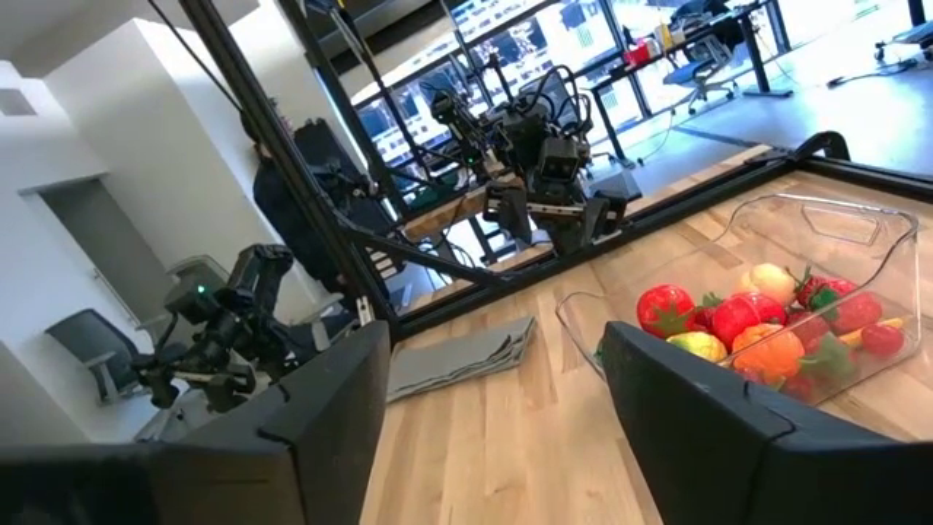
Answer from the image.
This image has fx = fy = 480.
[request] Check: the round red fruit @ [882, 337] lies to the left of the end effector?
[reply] no
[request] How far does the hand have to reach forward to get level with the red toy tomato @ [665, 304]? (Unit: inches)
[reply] roughly 12.7 inches
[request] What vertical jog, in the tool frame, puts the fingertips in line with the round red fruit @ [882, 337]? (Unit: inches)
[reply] 5.0 inches down
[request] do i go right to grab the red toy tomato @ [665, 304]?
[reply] yes
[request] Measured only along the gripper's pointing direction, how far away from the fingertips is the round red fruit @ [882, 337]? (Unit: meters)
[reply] roughly 0.222 meters
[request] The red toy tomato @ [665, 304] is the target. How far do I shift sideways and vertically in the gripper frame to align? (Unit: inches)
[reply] 7.3 inches right / 5.8 inches down
